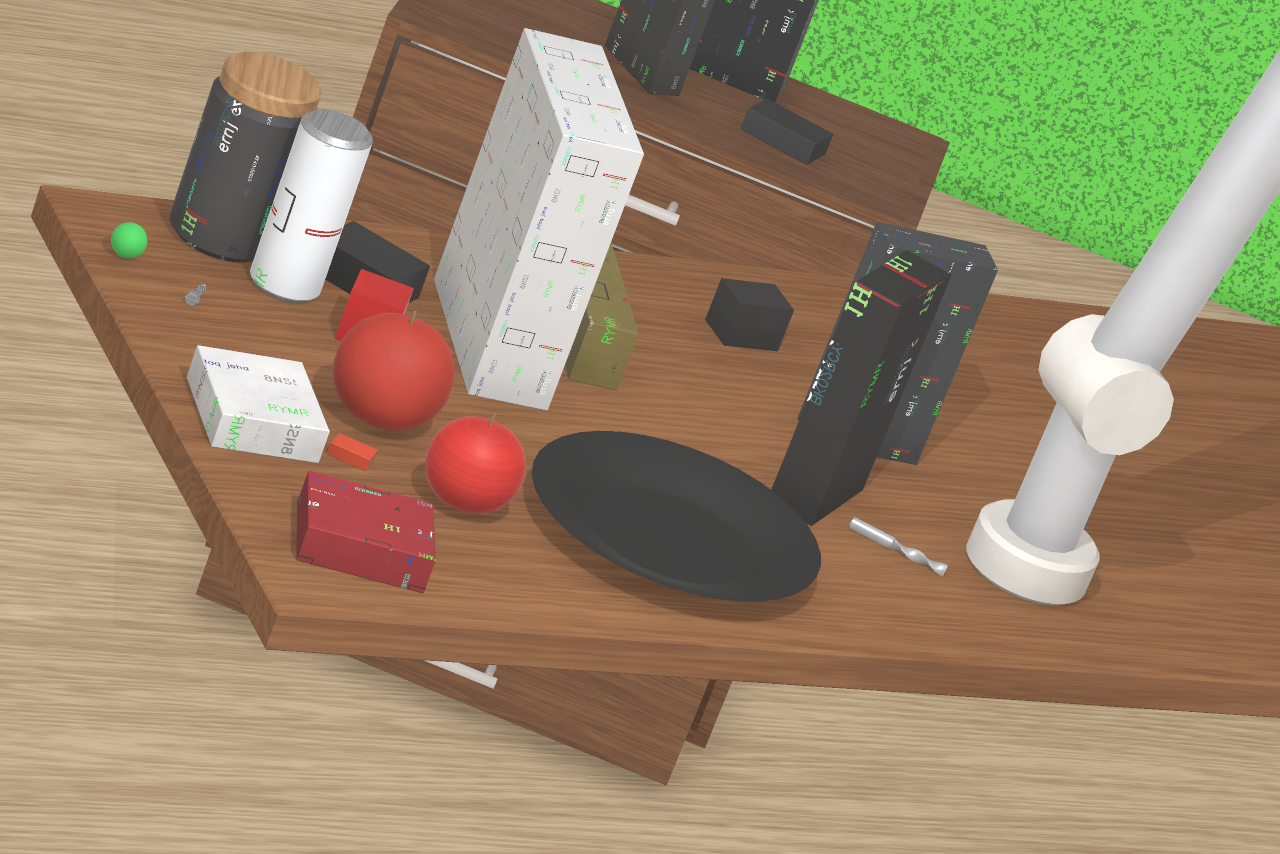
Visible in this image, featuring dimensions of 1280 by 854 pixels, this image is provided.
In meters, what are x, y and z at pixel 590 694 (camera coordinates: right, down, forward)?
(-0.049, 0.263, 4.865)

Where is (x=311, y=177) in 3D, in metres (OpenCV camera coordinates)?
(-0.232, -0.176, 3.487)

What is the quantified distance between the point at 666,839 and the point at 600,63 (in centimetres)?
145.4

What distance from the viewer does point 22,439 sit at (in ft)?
16.700

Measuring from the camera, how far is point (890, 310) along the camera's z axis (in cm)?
343.0

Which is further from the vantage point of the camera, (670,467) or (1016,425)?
(1016,425)

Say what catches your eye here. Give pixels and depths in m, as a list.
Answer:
- box (537, 219): 3.442 m

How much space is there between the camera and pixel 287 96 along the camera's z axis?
3506 mm

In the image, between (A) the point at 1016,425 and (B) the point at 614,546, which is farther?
(A) the point at 1016,425

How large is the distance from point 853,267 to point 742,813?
1.884 ft

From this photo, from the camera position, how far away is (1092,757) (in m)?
5.267

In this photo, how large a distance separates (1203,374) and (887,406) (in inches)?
20.45

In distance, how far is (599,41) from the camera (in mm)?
4875

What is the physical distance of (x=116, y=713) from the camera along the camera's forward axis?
4.698 meters

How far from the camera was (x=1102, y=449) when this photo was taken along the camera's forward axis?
136.48 inches

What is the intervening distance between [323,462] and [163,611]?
61.80 inches

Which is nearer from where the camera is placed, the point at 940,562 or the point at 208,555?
the point at 940,562

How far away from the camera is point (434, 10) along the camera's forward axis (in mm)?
4804
